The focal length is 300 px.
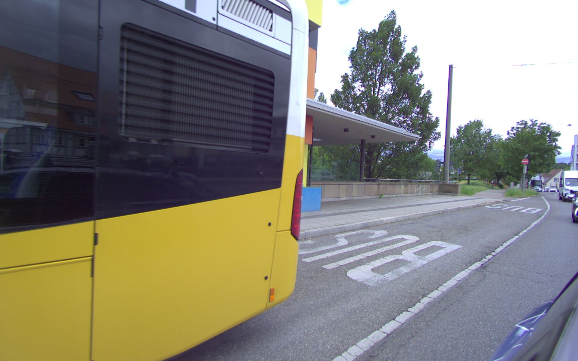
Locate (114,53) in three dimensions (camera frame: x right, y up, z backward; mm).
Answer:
(-994, 697, -1746)

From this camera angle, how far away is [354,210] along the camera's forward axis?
10211mm

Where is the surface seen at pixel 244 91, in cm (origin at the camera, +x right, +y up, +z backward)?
(-30, 62, -225)

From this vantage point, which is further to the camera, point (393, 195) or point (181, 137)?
point (393, 195)

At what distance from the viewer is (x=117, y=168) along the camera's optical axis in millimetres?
1582

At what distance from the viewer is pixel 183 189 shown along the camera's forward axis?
1.89 m

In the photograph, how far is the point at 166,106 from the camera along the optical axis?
193 centimetres

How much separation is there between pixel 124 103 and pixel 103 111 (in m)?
0.15

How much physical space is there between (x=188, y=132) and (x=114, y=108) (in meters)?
0.48

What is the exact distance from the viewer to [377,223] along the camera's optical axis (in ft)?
28.8

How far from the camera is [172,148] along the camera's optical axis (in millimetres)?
1888

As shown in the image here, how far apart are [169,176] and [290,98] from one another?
118cm

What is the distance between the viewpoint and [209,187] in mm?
2005

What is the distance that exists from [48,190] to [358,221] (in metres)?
7.64

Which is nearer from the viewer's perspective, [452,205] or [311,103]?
[311,103]

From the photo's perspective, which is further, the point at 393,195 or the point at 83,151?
the point at 393,195

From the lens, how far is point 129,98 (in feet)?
5.63

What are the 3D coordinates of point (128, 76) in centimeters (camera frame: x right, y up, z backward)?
(-86, 54, -165)

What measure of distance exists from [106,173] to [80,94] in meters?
0.40

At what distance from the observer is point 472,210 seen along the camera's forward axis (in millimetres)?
13678

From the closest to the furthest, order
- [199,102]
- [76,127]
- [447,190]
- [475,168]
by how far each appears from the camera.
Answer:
[76,127], [199,102], [447,190], [475,168]

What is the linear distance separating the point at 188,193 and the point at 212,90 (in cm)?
74

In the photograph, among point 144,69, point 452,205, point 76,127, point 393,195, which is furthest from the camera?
point 393,195
